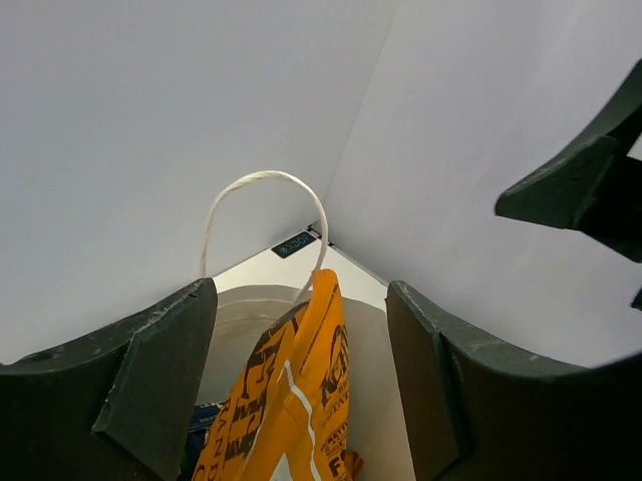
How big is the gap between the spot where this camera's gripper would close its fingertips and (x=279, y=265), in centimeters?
58.1

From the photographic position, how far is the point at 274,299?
1.008 ft

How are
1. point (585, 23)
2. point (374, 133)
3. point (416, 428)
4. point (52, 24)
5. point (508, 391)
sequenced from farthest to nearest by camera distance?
point (374, 133) > point (585, 23) > point (52, 24) > point (416, 428) > point (508, 391)

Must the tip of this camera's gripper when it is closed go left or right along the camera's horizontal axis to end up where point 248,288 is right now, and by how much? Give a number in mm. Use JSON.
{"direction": "left", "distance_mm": 44}

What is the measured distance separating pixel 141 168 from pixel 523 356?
0.43 meters

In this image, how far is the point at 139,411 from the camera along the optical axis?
0.09m

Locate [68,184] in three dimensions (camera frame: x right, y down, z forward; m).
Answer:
(-0.234, -0.057, 0.373)

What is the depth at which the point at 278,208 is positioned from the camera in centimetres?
71.2

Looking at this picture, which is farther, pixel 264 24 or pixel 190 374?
pixel 264 24

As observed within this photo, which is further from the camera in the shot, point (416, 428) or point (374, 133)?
point (374, 133)

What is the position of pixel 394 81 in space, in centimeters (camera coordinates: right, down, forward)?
(14.1, -28.2, 67.8)

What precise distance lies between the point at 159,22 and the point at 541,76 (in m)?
0.51

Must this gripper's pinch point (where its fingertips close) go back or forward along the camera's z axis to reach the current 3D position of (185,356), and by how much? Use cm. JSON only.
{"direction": "back", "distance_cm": 3.3}

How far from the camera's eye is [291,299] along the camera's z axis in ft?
1.03

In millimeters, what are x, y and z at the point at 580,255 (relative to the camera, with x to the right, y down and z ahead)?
(411, 17, 601)

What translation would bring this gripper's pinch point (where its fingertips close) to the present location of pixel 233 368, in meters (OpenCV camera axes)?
(-0.062, 0.087, 0.179)

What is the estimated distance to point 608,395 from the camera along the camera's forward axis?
4.1cm

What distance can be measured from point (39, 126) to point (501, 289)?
27.06 inches

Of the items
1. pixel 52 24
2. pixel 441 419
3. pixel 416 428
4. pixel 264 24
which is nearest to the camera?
pixel 441 419

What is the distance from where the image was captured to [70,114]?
33.8 cm

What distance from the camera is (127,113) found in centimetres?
37.9

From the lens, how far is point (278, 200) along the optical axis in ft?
2.28

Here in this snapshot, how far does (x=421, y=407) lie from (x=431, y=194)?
0.65 metres

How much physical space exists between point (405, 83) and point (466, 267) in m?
0.34

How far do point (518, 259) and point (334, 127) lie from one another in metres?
0.39

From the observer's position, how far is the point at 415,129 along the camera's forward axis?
2.245 feet

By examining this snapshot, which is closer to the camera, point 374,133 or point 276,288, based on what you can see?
point 276,288
